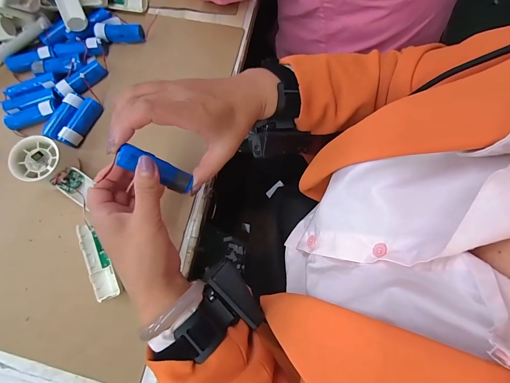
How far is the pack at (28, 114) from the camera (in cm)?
40.3
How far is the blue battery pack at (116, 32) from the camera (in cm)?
43.3
